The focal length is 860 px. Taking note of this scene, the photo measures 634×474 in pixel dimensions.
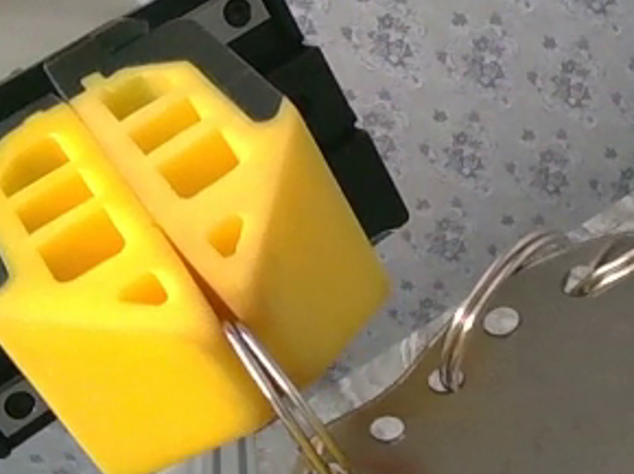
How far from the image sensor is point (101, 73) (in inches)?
5.61

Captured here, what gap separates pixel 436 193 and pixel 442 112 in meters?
0.079

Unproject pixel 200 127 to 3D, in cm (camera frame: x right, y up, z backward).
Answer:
(-1.7, 1.6, -12.3)

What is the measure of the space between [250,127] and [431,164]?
26.53 inches

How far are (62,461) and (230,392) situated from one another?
2.762 ft

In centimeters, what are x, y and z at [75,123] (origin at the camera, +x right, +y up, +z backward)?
(-3.7, 1.8, -13.4)

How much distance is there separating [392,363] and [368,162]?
1.995 feet

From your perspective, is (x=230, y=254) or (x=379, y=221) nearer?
(x=230, y=254)

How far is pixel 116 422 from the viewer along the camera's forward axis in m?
0.111

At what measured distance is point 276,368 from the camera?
0.098 m

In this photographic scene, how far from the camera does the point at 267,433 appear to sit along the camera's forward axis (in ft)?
2.660

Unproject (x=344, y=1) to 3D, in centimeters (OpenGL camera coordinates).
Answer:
(2.4, 19.8, -70.9)

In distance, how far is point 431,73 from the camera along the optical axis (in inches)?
29.28

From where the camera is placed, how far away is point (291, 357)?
0.104 m

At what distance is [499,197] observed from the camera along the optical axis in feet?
2.637

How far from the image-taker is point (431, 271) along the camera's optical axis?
32.69 inches

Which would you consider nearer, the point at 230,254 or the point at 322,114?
the point at 230,254

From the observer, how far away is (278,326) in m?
0.103

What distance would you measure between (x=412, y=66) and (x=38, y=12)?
0.601 m

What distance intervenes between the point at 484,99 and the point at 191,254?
68.7cm
